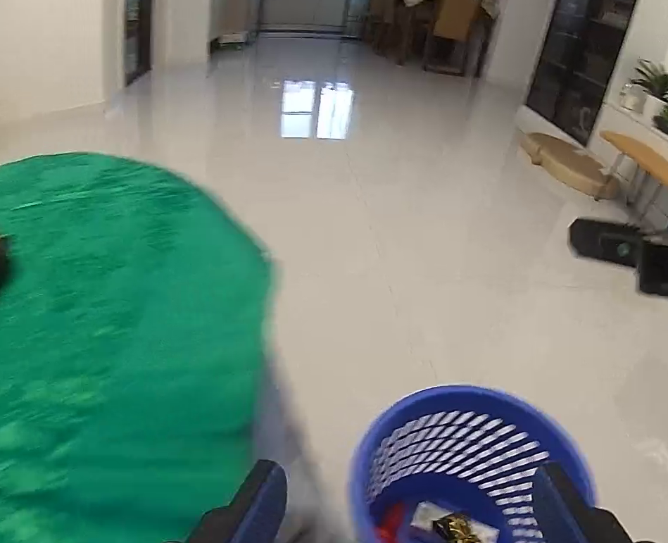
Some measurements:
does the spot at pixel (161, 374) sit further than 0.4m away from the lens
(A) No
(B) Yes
A
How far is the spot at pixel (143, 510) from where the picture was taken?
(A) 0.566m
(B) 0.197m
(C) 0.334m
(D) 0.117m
D
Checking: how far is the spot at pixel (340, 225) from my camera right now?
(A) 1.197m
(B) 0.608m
A
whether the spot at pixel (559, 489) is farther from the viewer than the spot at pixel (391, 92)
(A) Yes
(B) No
B
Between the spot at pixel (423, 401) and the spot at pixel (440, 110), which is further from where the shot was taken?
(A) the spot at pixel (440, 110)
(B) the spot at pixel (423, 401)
A
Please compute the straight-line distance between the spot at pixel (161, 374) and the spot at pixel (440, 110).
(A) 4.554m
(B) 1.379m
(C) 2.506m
C
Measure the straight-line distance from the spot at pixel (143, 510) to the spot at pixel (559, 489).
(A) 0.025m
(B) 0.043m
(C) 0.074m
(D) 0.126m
D
